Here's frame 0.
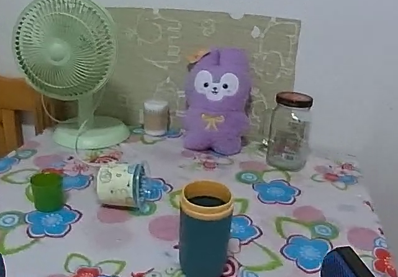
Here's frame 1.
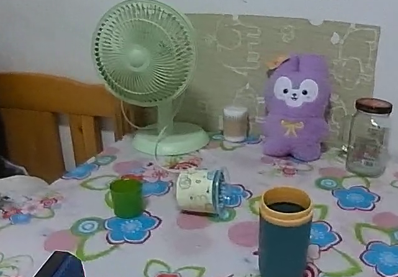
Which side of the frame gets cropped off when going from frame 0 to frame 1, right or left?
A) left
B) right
B) right
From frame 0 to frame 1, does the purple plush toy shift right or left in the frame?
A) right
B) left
A) right
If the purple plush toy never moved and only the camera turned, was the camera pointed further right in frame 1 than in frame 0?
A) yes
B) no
B) no
